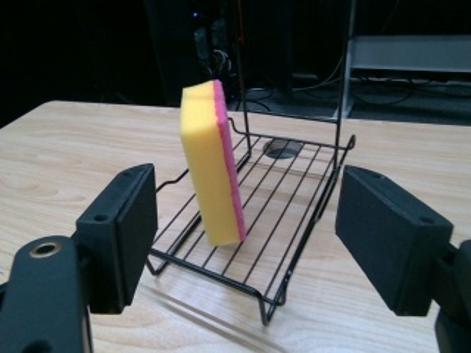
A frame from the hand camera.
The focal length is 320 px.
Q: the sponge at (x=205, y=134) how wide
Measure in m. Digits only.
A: 0.028
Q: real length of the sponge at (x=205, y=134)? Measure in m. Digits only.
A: 0.123
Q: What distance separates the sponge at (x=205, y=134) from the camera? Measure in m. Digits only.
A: 0.193
